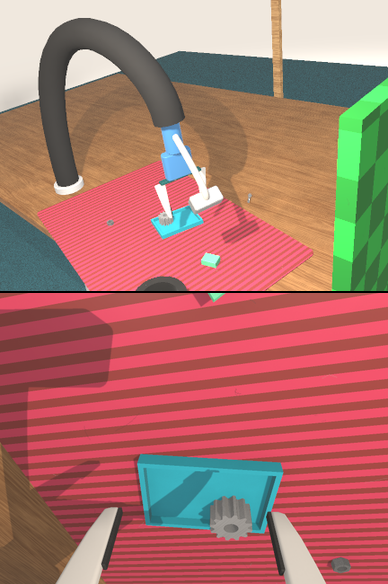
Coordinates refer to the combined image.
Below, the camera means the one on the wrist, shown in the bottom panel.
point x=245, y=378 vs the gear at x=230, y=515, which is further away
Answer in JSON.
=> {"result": "gear at x=230, y=515"}
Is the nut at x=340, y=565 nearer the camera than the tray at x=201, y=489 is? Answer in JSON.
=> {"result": false}
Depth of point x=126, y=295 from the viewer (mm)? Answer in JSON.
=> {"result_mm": 147}
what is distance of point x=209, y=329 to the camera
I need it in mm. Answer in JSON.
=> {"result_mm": 155}
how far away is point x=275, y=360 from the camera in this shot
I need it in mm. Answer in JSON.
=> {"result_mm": 164}
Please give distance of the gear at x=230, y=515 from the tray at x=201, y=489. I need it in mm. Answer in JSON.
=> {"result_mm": 33}
